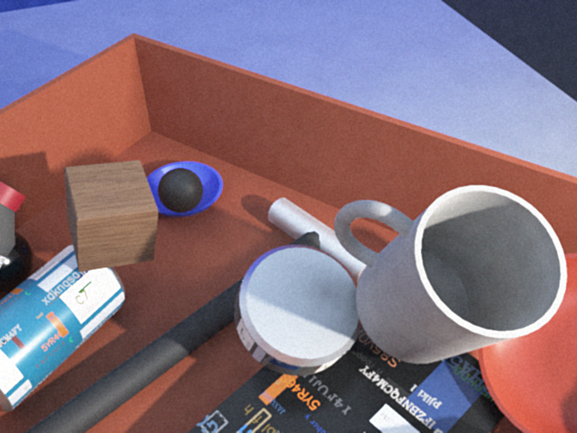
Determine whether the ball seen at (180,190) or the cube seen at (110,215) is closer to the camera.
A) the ball
B) the cube
B)
Say which is nearer to the lens: pixel (561,403) or pixel (418,118).
A) pixel (418,118)
B) pixel (561,403)
B)
Tell me the distance between pixel (110,222) and the can seen at (297,310).
A) 0.272 meters
B) 0.146 meters
B)
